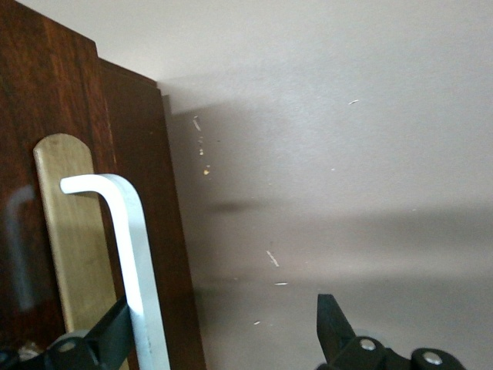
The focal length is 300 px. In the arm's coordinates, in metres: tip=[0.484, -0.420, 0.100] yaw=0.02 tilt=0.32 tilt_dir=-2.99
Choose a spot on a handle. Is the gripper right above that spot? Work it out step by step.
Handle: pixel (136, 262)
Going straight down, the gripper lands at: (275, 242)
Offset right in the picture: about -0.027 m
Offset up in the picture: about 0.035 m (measured parallel to the ground, though from here the point appears below the landing spot)
Picture right, in the arm's axes = (cos(yaw), sin(yaw)) = (cos(0.02), sin(0.02)) = (1.000, 0.020)
Picture up, in the arm's axes = (-sin(yaw), cos(yaw)) = (-0.020, 1.000)
Move = offset right * picture right + offset up * picture up = -0.027 * (1.000, 0.020) + 0.035 * (-0.020, 1.000) = (-0.028, 0.034) m
Goal = tip + move = (0.484, -0.420) + (-0.028, 0.034) = (0.456, -0.386) m
Length of the move = sqrt((-0.028)^2 + 0.034^2) = 0.044 m
Lined up (within 0.02 m)? 0.044 >= 0.02, so no
